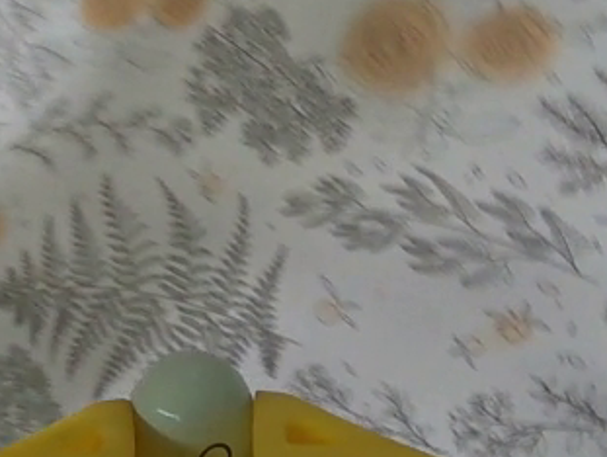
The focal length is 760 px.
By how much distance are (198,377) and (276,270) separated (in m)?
0.212

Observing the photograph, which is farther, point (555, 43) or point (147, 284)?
point (147, 284)

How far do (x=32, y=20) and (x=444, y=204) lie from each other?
23.7 cm

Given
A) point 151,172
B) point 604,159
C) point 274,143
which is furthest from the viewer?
point 151,172

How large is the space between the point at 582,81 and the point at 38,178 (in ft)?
0.794

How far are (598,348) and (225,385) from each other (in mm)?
193

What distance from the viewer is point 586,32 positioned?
27.0 centimetres

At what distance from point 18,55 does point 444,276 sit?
0.806 ft

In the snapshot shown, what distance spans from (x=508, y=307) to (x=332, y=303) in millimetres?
61

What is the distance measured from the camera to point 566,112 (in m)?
0.269

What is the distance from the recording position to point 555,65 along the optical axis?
272 mm

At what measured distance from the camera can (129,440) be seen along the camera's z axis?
0.266 ft

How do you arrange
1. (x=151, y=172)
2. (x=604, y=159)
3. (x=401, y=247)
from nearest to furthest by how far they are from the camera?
(x=604, y=159), (x=401, y=247), (x=151, y=172)

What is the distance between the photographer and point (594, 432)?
254 mm

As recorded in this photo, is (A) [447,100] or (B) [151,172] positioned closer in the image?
(A) [447,100]

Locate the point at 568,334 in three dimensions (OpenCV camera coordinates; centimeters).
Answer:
(8.2, 3.3, 26.0)

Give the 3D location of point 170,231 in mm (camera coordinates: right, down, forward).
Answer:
(-57, 1, 325)

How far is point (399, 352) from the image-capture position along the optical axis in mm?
280

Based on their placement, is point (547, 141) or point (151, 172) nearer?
point (547, 141)

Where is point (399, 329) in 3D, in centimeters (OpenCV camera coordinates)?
(3.2, 3.5, 28.1)

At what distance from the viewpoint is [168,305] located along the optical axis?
320 millimetres

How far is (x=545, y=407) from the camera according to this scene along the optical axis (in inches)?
10.23

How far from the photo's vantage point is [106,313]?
0.332m
